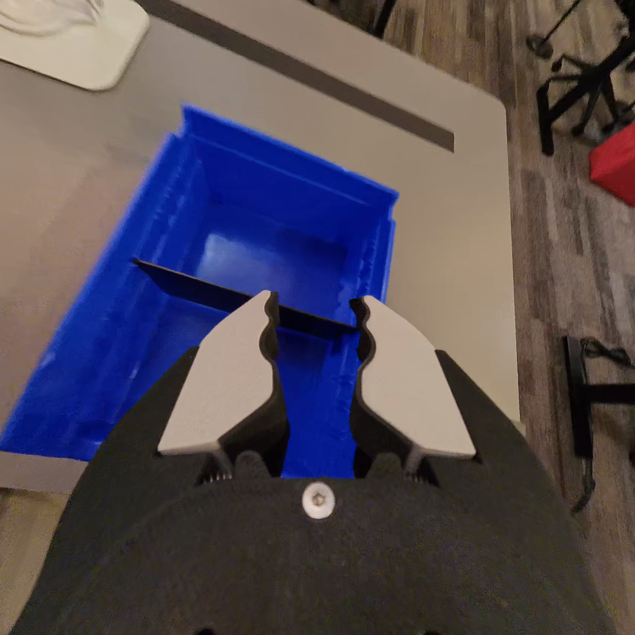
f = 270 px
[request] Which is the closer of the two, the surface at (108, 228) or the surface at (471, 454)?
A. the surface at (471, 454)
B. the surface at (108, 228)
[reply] A. the surface at (471, 454)
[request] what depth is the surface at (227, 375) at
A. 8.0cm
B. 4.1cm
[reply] A. 8.0cm
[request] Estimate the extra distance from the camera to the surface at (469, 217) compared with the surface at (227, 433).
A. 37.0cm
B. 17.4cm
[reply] A. 37.0cm
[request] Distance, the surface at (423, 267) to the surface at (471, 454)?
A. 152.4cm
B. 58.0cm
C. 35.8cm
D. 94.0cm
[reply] C. 35.8cm
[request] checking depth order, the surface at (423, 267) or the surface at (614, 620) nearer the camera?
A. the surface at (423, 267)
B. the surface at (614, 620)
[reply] A. the surface at (423, 267)
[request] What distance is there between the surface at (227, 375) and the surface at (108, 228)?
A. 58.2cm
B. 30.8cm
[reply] B. 30.8cm
